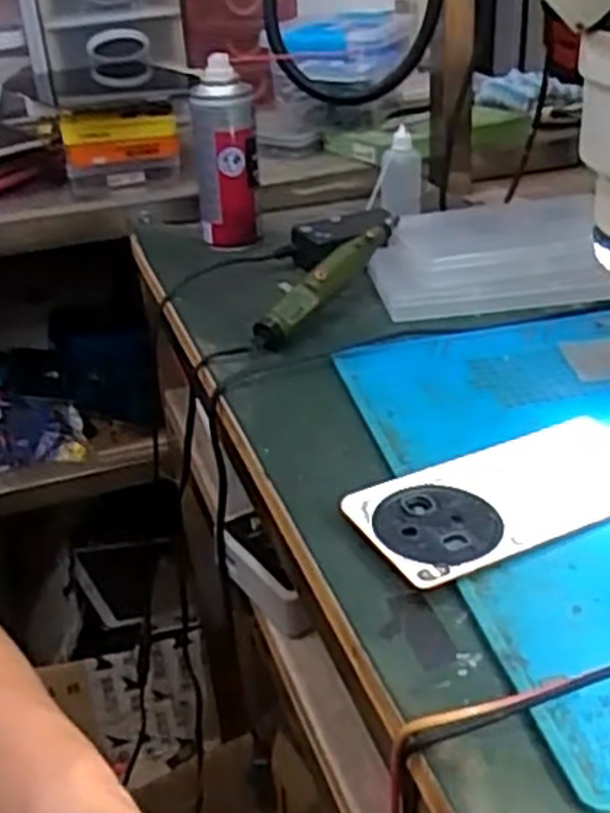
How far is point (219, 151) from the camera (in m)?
0.736
